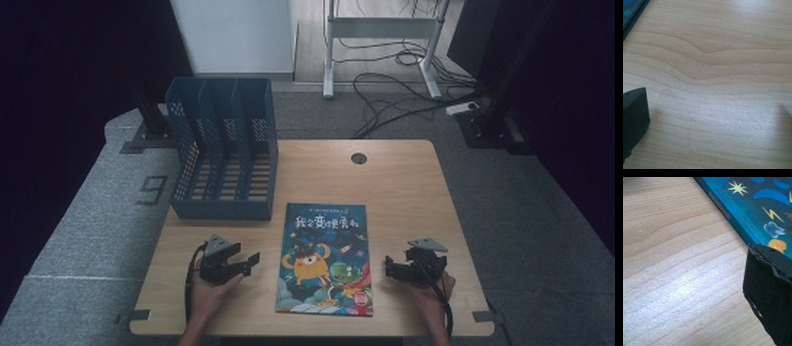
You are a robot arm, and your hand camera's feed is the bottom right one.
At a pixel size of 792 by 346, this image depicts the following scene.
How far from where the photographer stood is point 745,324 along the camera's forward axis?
0.451 feet

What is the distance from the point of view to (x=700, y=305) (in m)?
0.134

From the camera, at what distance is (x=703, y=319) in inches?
5.09

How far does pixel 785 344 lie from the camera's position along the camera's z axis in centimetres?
8.4

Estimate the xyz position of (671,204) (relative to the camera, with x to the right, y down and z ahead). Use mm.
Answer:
(-28, -44, 175)

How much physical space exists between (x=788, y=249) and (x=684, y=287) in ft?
0.277

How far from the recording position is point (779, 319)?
0.086 m

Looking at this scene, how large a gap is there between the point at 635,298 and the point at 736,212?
0.342 ft

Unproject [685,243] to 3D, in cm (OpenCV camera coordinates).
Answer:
(-1.6, -1.2, 15.7)

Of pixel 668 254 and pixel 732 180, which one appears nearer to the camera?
pixel 668 254

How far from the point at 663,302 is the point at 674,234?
5.3cm

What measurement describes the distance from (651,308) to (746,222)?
98mm

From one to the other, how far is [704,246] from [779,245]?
56 mm

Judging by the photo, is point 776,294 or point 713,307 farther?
point 713,307

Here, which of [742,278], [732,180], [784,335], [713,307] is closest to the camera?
[784,335]

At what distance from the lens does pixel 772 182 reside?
223 mm

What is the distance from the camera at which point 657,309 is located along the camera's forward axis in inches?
4.82

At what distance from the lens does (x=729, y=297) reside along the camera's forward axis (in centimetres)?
14.4

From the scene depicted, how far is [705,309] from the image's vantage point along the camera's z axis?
0.437 ft

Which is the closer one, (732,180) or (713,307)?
(713,307)

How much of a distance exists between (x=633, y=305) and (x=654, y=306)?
0.038 feet

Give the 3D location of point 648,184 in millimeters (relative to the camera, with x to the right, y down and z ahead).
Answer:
(-48, -62, 179)

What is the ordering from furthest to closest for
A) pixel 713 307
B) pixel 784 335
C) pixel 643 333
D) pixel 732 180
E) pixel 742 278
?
pixel 732 180 > pixel 742 278 > pixel 713 307 > pixel 643 333 > pixel 784 335
